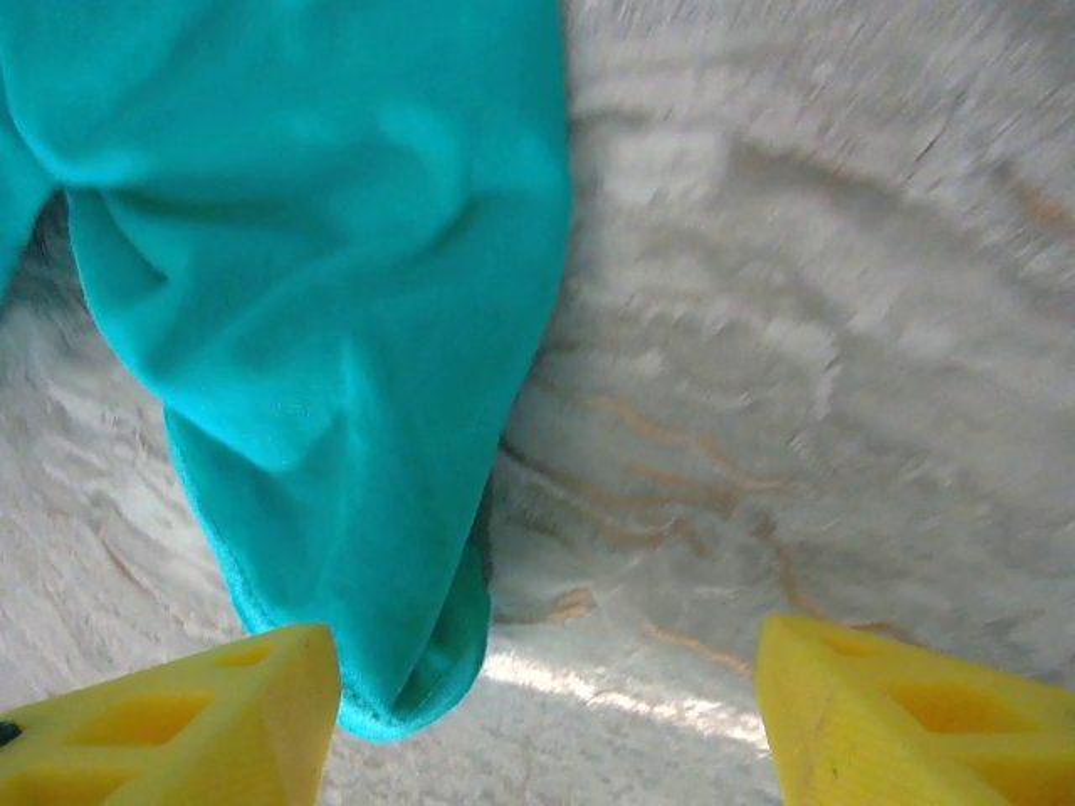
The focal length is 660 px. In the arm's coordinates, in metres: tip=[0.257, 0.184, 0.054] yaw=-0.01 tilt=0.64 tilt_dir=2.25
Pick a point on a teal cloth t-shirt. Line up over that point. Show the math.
Teal cloth t-shirt: pixel (319, 188)
Where the gripper would land: (633, 588)
Gap right in the image ~ -0.053 m
Gap up in the image ~ 0.081 m
Image right, in the arm's axes = (cos(yaw), sin(yaw)) = (cos(-0.01), sin(-0.01)) = (1.000, -0.010)
Image up, in the arm's axes = (-sin(yaw), cos(yaw)) = (0.010, 1.000)
Move = gap right * image right + gap up * image up = -0.053 * (1.000, -0.010) + 0.081 * (0.010, 1.000) = (-0.052, 0.082) m
Target = tip + move = (0.257, 0.184) + (-0.052, 0.082) = (0.205, 0.266) m
Distance to move = sqrt((-0.052)**2 + 0.082**2) = 0.097 m
Lined up to begin with (within 0.02 m)? 0.097 >= 0.02, so no
